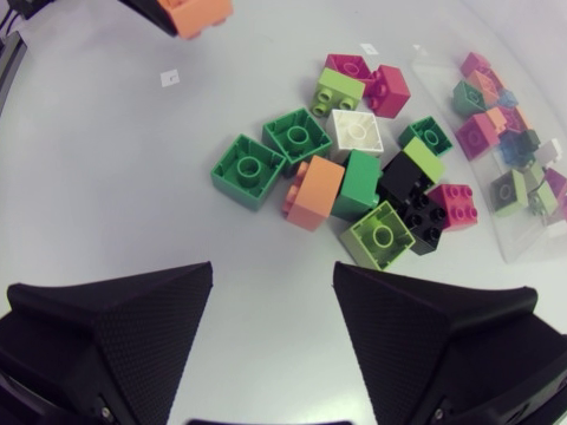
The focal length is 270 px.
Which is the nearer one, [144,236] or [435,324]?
[435,324]

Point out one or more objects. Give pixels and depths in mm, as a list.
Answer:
- held orange brick (193,14): 95 mm

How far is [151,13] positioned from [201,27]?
0.028 meters

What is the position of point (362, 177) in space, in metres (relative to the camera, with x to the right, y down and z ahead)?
(0.044, -0.019, 0.145)

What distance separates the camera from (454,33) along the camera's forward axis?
0.983ft

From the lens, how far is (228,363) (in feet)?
0.441

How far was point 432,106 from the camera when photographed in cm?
22.0

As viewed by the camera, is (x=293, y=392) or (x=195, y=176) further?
(x=195, y=176)

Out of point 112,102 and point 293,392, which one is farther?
point 112,102

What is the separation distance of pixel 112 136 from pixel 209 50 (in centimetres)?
11.6

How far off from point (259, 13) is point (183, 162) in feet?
0.647

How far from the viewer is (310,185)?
5.51 inches

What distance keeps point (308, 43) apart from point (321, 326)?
9.56 inches

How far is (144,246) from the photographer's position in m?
0.148

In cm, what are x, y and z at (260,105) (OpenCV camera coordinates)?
(-1.7, -8.0, 19.0)

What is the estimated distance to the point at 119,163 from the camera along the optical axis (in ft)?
0.529

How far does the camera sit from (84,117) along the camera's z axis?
0.168 metres

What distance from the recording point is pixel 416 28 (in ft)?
0.895
